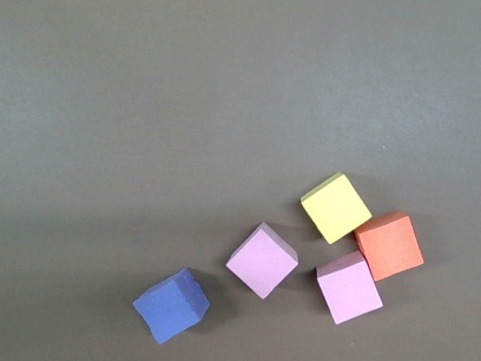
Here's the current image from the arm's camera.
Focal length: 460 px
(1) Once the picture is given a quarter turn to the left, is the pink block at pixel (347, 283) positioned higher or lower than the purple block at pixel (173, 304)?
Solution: higher
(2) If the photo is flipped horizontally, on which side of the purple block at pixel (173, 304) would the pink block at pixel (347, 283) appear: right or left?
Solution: left
